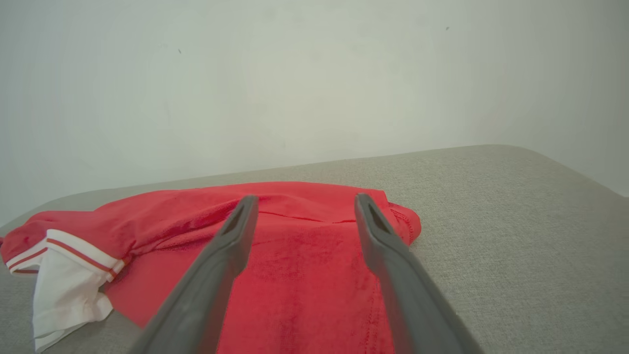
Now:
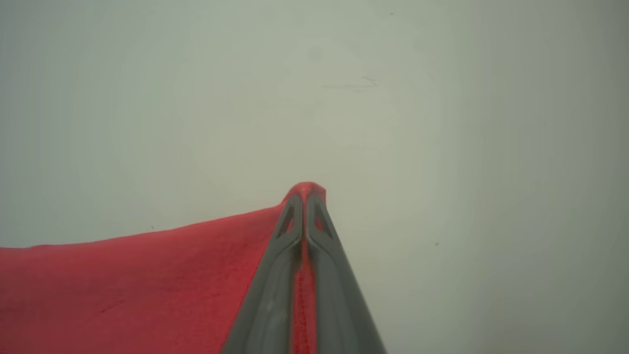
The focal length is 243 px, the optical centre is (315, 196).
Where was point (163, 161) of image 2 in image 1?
out of view
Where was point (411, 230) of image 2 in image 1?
[410, 12]
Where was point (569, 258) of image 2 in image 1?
[554, 26]
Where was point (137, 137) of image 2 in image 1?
out of view
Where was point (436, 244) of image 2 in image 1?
[434, 24]
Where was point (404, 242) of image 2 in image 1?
[404, 26]
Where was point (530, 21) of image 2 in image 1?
out of view
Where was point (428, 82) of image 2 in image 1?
out of view
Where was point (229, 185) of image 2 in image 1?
out of view
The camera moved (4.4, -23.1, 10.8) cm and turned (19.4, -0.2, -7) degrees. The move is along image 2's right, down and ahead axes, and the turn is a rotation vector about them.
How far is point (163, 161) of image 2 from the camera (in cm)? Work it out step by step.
In image 1: out of view, so can't triangulate
Depth by eye ≈ 49.1 cm
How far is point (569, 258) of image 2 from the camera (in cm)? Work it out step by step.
In image 1: (554, 26)
Lens distortion: too large to triangulate
Depth by eye ≈ 43.3 cm
